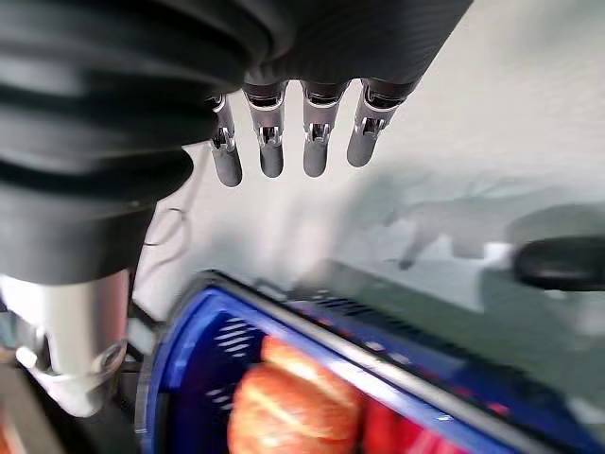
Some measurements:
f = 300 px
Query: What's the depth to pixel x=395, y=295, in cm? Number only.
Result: 54.9
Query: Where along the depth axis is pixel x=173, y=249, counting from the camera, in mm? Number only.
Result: 849
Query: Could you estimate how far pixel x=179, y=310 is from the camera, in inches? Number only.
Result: 12.6
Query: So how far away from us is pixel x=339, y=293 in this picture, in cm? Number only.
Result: 60.0
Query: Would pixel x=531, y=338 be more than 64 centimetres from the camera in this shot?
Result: no
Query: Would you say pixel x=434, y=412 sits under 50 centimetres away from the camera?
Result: yes
